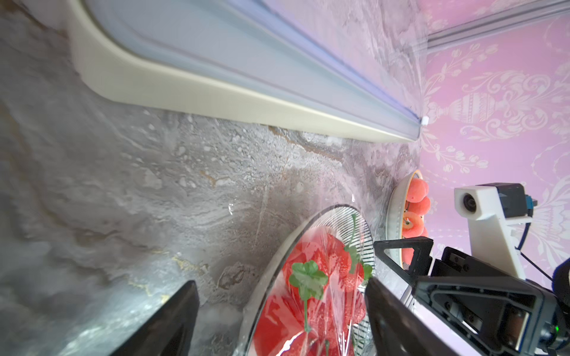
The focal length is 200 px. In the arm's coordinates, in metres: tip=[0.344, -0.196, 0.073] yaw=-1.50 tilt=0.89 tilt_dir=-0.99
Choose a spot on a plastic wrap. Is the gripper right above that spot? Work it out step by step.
Plastic wrap: at (311, 316)
Spot straight below the gripper: (218, 248)
Gap right in the picture ~ 0.049 m
Gap up in the picture ~ -0.051 m
Picture right, in the arm's axes = (cos(yaw), sin(yaw)) = (cos(-1.50), sin(-1.50)) = (0.071, -0.997)
Picture up, in the arm's axes = (-sin(yaw), cos(yaw)) = (0.997, 0.071)
Move = gap right * picture right + gap up * picture up = 0.049 * (0.071, -0.997) + (-0.051) * (0.997, 0.071) = (-0.047, -0.052) m
New position = tip + move = (0.344, -0.196) + (-0.047, -0.052) = (0.297, -0.248) m
Distance to move = sqrt((-0.047)**2 + (-0.052)**2) = 0.070 m
Lined up (within 0.02 m)? 0.070 >= 0.02, so no
